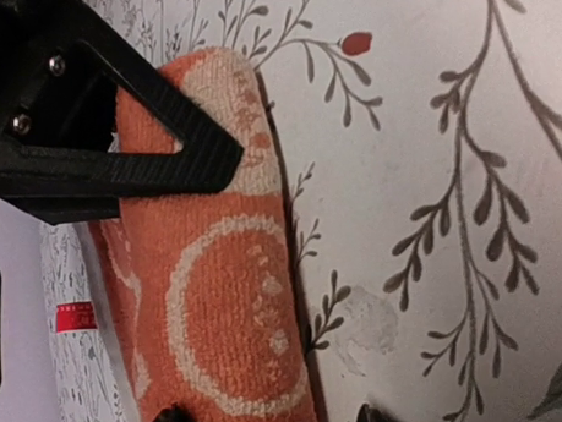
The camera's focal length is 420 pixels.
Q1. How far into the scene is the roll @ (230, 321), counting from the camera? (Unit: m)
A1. It's roughly 0.099 m from the lens.

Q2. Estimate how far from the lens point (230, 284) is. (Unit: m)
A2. Its depth is about 0.103 m.

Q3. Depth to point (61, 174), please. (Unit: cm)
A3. 10.6 cm or so.

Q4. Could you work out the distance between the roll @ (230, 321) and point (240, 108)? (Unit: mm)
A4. Looks like 61 mm.

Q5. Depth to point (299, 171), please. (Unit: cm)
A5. It's about 12.0 cm away.

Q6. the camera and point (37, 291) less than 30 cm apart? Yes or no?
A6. No

